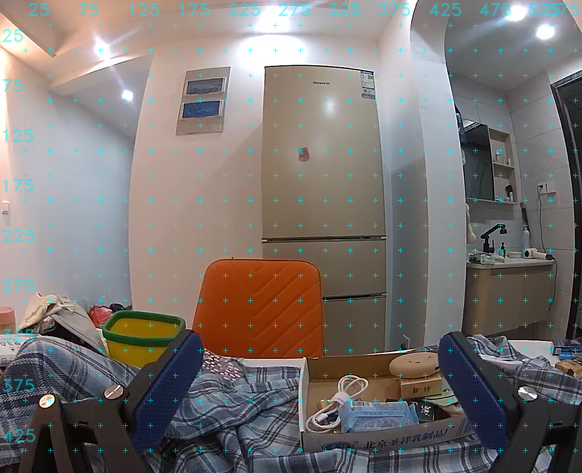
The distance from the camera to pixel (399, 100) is 1.46 m.
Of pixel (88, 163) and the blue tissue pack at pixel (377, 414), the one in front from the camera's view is the blue tissue pack at pixel (377, 414).
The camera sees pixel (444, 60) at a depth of 1.24 m.
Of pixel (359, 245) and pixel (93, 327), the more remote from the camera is pixel (359, 245).
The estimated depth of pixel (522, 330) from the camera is 1.57 m.
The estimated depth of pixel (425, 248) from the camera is 1.25 m.
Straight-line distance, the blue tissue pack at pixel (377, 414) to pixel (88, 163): 3.45 m.
